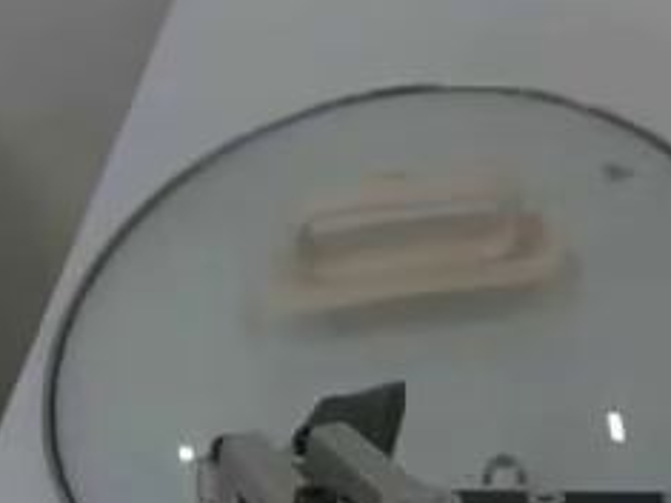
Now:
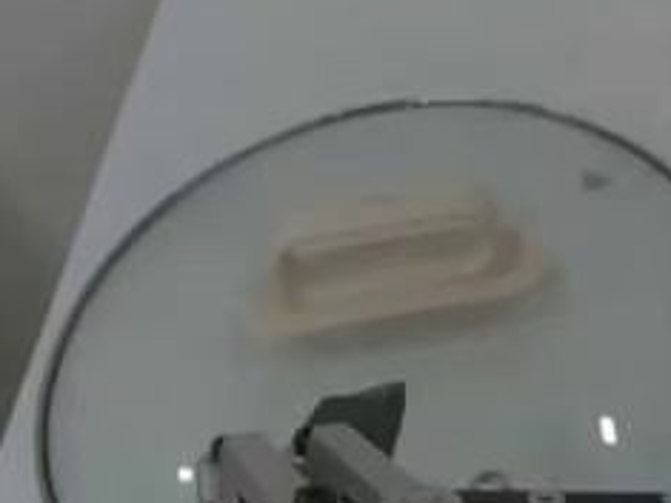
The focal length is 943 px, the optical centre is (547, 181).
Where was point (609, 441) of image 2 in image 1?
[616, 437]
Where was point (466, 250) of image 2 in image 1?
[487, 233]
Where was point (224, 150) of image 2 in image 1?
[242, 127]
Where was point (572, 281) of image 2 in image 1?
[591, 271]
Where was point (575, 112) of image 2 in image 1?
[598, 105]
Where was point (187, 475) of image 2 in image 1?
[188, 458]
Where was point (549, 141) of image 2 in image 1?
[571, 131]
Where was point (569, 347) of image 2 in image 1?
[586, 337]
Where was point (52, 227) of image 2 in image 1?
[63, 204]
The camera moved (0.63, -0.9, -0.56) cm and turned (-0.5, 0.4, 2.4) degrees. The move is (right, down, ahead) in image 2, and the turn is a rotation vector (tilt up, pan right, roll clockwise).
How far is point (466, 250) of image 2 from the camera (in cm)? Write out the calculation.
Same point in image 1: (487, 233)
Lens distortion: small
Corrected for the turn = (487, 233) rotated by (0.5, -0.4, -2.4) degrees = (482, 227)
Parallax in y = 227 - 250 = -23 px
Pixels from centre = 227 - 181 = 46 px
Depth = (focal length × move down - pixels from centre × move ahead) / parallax = (943 × (-0.9) - 46 × (-0.56)) / (-23) = (-848.7 - (-25.76)) / (-23) = -822.94 / (-23) = 35.8 cm
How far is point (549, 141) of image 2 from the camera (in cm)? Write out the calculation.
Same point in image 1: (571, 131)
Lens distortion: small
Corrected for the turn = (571, 131) rotated by (0.5, -0.4, -2.4) degrees = (562, 122)
Parallax in y = 122 - 141 = -19 px
Pixels from centre = 122 - 181 = -59 px
Depth = (focal length × move down - pixels from centre × move ahead) / parallax = (943 × (-0.9) - (-59) × (-0.56)) / (-19) = (-848.7 - 33.04) / (-19) = -881.74 / (-19) = 46.4 cm
